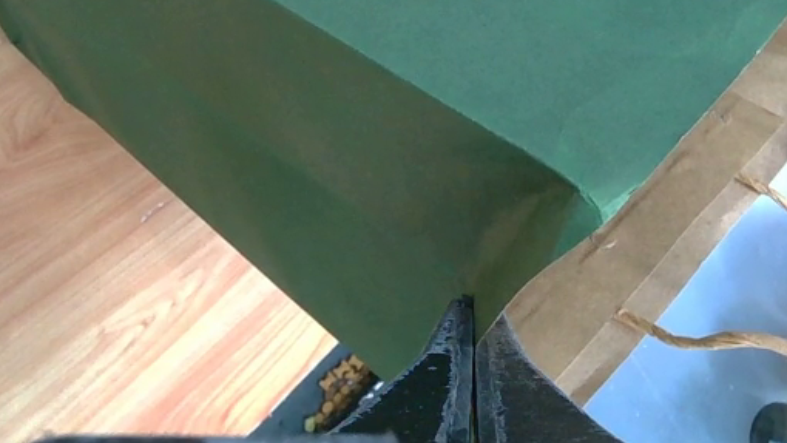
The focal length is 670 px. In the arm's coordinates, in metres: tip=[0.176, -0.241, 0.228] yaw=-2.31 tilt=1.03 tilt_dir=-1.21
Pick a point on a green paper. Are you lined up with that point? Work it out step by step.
Green paper: at (403, 48)
Where the gripper would land if lowered vertically: (202, 256)
Error right in the picture: about -0.032 m (measured parallel to the ground, though from here the point appears right of the landing spot)
Error up in the picture: about 0.049 m
Picture right, in the arm's axes = (cos(yaw), sin(yaw)) = (cos(-2.31), sin(-2.31)) = (-0.674, -0.739)
Picture up, in the arm's axes = (-sin(yaw), cos(yaw)) = (0.739, -0.674)
Move = error right * picture right + error up * picture up = -0.032 * (-0.674, -0.739) + 0.049 * (0.739, -0.674) = (0.058, -0.009) m
Goal = tip + move = (0.176, -0.241) + (0.058, -0.009) = (0.234, -0.250) m
Length of the move = sqrt(0.058^2 + (-0.009)^2) = 0.059 m
Lined up (within 0.02 m)? 0.059 >= 0.02, so no
